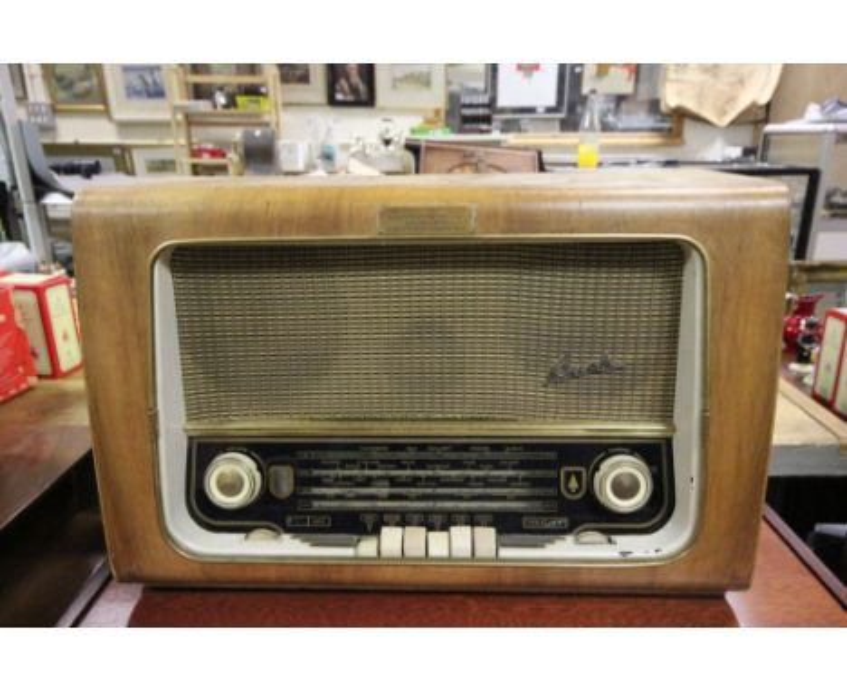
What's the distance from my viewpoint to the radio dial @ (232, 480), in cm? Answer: 72.4 cm
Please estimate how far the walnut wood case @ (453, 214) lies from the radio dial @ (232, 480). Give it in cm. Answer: 29.7 cm
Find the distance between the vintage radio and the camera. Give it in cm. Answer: 71.1 cm
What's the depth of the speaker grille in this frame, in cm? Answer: 70.0 cm
